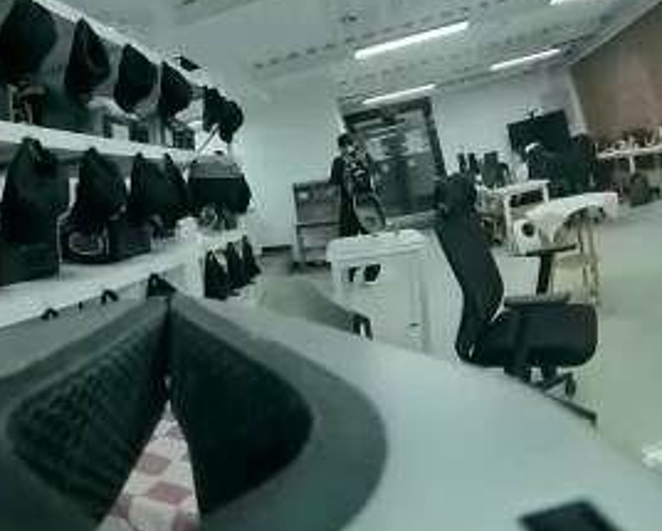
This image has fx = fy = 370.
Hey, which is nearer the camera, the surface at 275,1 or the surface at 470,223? The surface at 470,223.
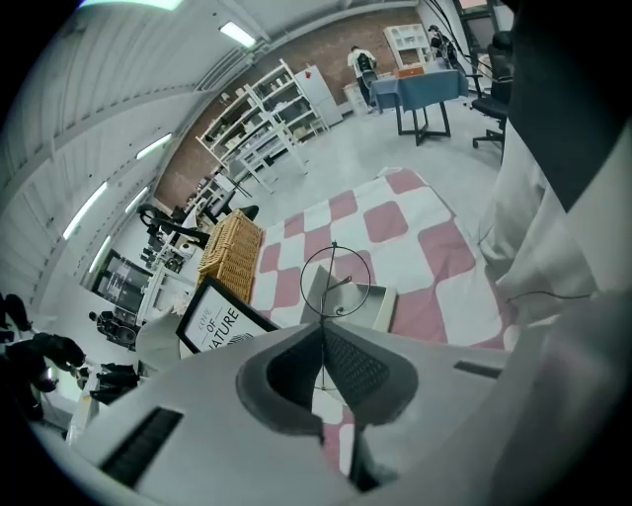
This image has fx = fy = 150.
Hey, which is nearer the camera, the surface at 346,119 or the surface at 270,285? The surface at 270,285.
